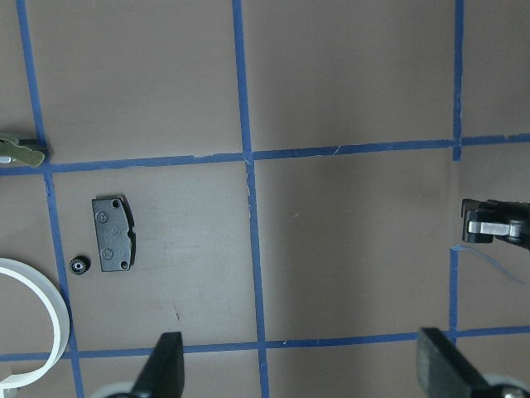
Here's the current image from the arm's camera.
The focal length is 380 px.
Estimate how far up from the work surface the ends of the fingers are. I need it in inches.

I'd estimate 11.9 inches.

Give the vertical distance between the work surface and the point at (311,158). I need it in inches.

It's 0.0 inches up.

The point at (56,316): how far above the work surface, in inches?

It's 0.9 inches up.

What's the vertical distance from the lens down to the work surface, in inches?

It's 17.8 inches up.

